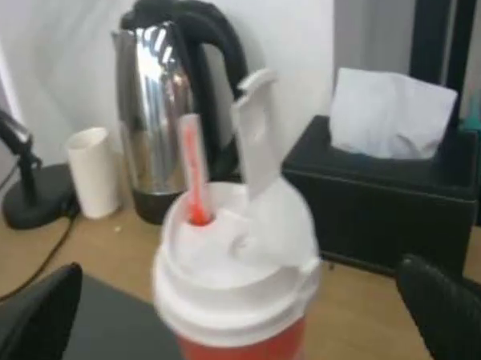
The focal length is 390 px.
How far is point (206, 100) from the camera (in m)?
0.556
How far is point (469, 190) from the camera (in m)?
0.382
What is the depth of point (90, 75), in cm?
80.6
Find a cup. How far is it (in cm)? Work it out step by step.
Position in the image: (89, 148)
Opposite edges: (72, 178), (115, 168)
Apparent size = √((115 − 72)² + (178 − 168)²) = 44 px
Physical size ≈ 6.8 cm
Depth = focal length × physical size ÷ apparent size = 390 × 6.8 ÷ 44 = 60.3 cm
